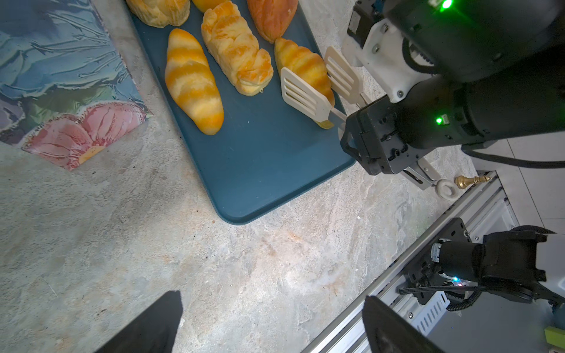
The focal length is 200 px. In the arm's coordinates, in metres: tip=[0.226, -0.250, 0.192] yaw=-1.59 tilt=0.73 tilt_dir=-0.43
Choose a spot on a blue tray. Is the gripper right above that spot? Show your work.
Blue tray: at (269, 156)
Going straight down, the gripper lands at: (223, 254)
Gap right in the picture ≈ 0.061 m
Gap up in the picture ≈ 0.132 m
Picture right, in the arm's axes = (cos(yaw), sin(yaw)) = (cos(-1.59), sin(-1.59)) = (-0.019, -1.000)
Picture up, in the arm's axes = (-sin(yaw), cos(yaw)) = (1.000, -0.019)
Move = gap right × picture right + gap up × picture up = 0.061 × (-0.019, -1.000) + 0.132 × (1.000, -0.019) = (0.131, -0.064) m
New position = tip + move = (0.226, -0.250) + (0.131, -0.064) = (0.357, -0.314) m
Length of the move = √(0.131² + (-0.064)²) = 0.146 m
Lined up (within 0.02 m)? 0.146 ≥ 0.02, so no
